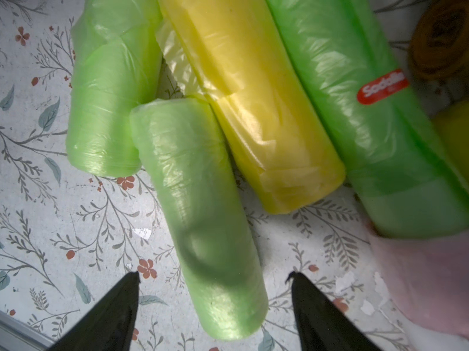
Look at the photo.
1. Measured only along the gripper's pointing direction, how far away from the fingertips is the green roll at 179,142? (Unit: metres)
0.036 metres.
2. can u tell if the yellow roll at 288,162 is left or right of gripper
Right.
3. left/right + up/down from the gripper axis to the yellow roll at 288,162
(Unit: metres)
0.035 metres right, then 0.048 metres up.
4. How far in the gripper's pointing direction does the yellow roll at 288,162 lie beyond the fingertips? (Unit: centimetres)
2.7 centimetres.
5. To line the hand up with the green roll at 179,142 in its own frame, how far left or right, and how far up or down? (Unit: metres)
0.020 metres left, then 0.055 metres up.
